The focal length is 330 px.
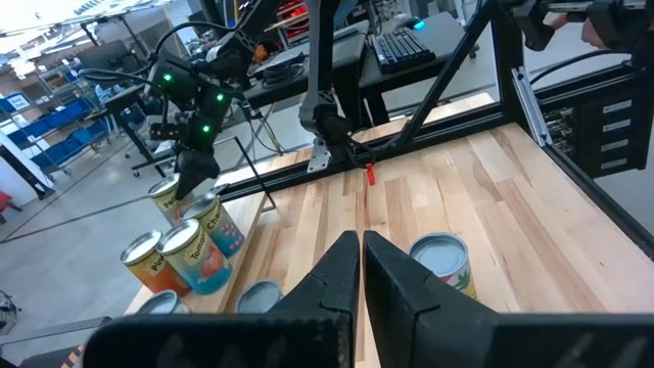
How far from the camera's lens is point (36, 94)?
457.8cm

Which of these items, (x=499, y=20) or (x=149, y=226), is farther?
(x=149, y=226)

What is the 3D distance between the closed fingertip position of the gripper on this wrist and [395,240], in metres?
0.419

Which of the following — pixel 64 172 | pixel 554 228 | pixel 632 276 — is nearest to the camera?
pixel 632 276

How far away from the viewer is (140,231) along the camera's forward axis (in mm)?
2920

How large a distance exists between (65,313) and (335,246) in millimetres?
2985

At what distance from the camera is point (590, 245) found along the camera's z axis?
15.23 inches

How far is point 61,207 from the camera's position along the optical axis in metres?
4.344

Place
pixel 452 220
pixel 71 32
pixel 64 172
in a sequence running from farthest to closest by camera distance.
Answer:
pixel 64 172 > pixel 71 32 > pixel 452 220

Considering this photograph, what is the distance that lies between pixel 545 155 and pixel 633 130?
0.254 meters

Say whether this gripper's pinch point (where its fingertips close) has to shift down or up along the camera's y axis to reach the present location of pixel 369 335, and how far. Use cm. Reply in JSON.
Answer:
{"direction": "down", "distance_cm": 16.1}

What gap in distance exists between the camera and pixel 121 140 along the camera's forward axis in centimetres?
525.7

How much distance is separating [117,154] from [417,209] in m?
5.634

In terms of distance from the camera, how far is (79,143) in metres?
4.977

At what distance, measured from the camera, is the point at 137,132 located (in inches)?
172.18

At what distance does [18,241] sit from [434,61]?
4.998 metres

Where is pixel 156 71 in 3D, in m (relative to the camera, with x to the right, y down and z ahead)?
(-0.261, -0.175, 0.496)

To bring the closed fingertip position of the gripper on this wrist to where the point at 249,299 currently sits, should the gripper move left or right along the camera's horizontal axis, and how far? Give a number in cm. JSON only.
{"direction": "left", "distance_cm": 12.0}

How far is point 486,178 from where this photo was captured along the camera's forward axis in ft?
1.814

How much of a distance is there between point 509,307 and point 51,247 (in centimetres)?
426.3

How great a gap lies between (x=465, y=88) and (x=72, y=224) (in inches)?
170.14

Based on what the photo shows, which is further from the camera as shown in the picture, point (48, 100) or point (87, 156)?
point (87, 156)

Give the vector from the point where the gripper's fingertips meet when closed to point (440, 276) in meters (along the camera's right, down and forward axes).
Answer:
(0.101, 0.071, 0.221)

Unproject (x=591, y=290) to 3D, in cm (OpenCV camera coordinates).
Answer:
(27.7, 11.0, 34.6)

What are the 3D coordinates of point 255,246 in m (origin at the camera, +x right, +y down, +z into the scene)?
(-0.142, 0.115, 0.638)

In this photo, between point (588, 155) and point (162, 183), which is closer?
point (162, 183)

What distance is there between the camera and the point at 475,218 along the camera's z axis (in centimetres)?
48.9
